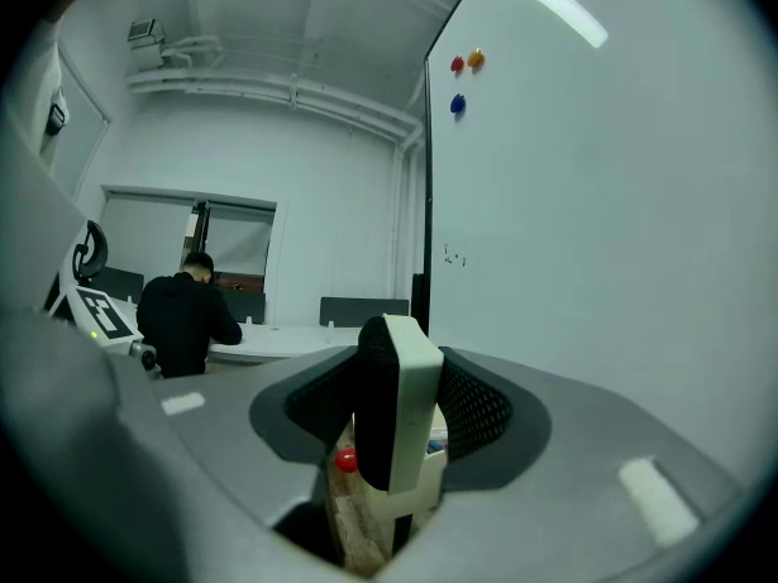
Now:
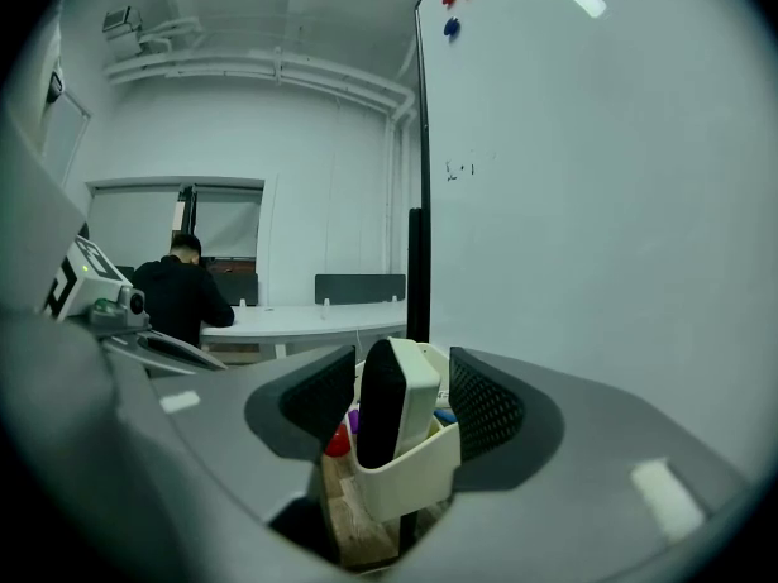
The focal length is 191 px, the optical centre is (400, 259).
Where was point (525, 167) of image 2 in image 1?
[500, 279]
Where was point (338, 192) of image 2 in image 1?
[347, 218]
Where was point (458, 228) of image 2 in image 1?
[450, 304]
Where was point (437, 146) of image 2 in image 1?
[438, 224]
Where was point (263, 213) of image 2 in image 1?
[274, 234]
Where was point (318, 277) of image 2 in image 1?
[323, 299]
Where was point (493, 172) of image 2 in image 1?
[478, 272]
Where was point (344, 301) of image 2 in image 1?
[348, 324]
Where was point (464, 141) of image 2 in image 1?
[460, 232]
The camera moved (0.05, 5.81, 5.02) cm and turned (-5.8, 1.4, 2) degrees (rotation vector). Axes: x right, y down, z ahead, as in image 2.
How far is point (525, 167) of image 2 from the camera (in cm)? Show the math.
Match in image 1: (500, 279)
Lens distortion: too large to triangulate
Depth by eye ≈ 10.4 cm
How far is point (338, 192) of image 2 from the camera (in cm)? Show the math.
Match in image 1: (347, 218)
Lens distortion: small
Corrected for the turn = (347, 218) rotated by (5.8, -1.4, -2) degrees = (339, 199)
Disparity in y = 199 − 192 = 7 px, too small to triangulate
Depth by eye ≈ 161.7 cm
